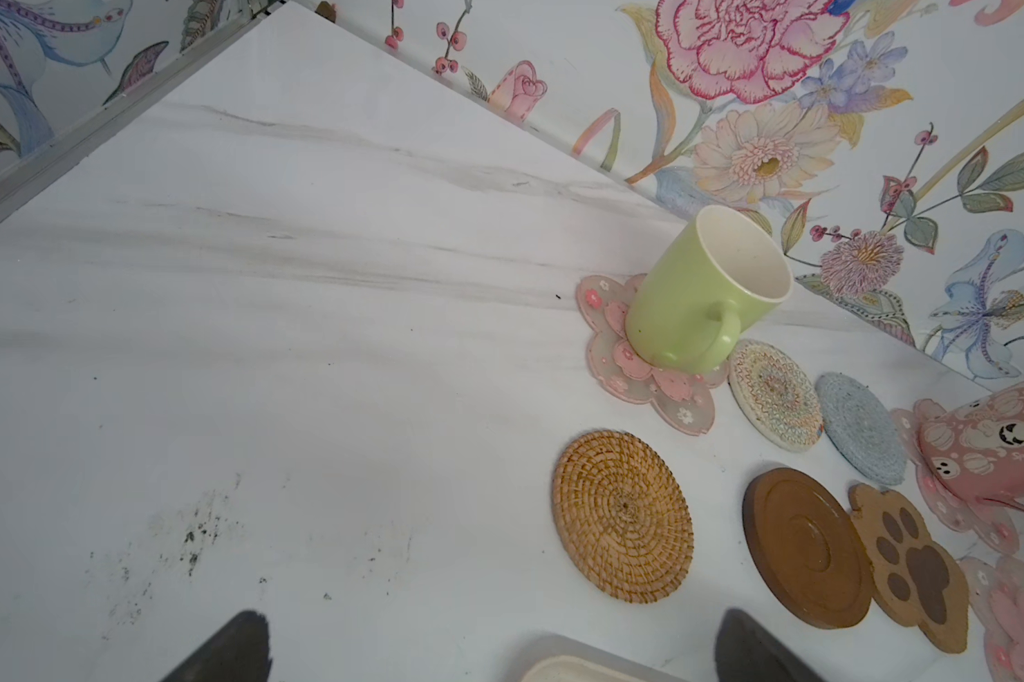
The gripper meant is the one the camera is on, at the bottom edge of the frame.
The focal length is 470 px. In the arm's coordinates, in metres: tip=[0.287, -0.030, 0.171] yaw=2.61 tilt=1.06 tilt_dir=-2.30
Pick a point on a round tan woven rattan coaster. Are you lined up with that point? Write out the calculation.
Round tan woven rattan coaster: pixel (621, 508)
Where the gripper would land if lowered vertically: (372, 671)
Offset right in the image ≈ 0.152 m
Offset up in the image ≈ 0.087 m
Image right, in the arm's axes = (cos(yaw), sin(yaw)) = (cos(2.61), sin(2.61)) = (-0.862, 0.507)
Image up, in the arm's axes = (-sin(yaw), cos(yaw)) = (-0.507, -0.862)
Move = offset right × image right + offset up × image up = 0.152 × (-0.862, 0.507) + 0.087 × (-0.507, -0.862) = (-0.175, 0.002) m
New position = tip + move = (0.287, -0.030) + (-0.175, 0.002) = (0.112, -0.028) m
Distance to move = √((-0.175)² + 0.002²) = 0.175 m
Lined up (within 0.02 m)? 0.175 ≥ 0.02, so no
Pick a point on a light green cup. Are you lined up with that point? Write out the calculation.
Light green cup: pixel (722, 278)
Where the gripper would land if lowered vertically: (372, 671)
Offset right in the image ≈ 0.180 m
Offset up in the image ≈ 0.200 m
Image right, in the arm's axes = (cos(yaw), sin(yaw)) = (cos(2.61), sin(2.61)) = (-0.862, 0.507)
Image up, in the arm's axes = (-sin(yaw), cos(yaw)) = (-0.507, -0.862)
Move = offset right × image right + offset up × image up = 0.180 × (-0.862, 0.507) + 0.200 × (-0.507, -0.862) = (-0.257, -0.081) m
New position = tip + move = (0.287, -0.030) + (-0.257, -0.081) = (0.030, -0.111) m
Distance to move = √((-0.257)² + (-0.081)²) = 0.269 m
Lined up (within 0.02 m)? 0.269 ≥ 0.02, so no
